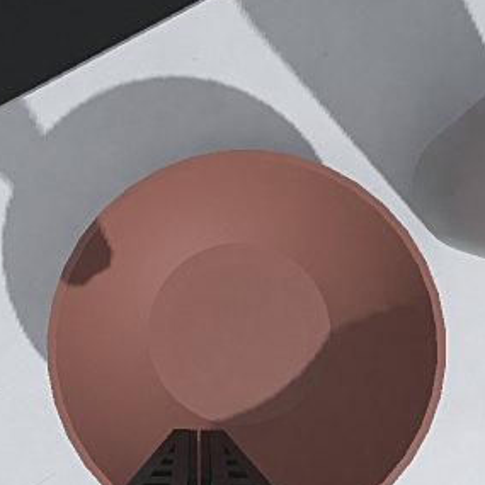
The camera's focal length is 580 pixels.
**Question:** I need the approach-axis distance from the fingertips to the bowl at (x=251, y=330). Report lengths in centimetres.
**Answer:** 7.3

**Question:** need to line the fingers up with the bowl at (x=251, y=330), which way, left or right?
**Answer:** right

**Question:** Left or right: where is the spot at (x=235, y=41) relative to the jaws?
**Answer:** right

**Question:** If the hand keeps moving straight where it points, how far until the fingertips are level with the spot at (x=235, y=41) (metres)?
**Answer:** 0.080

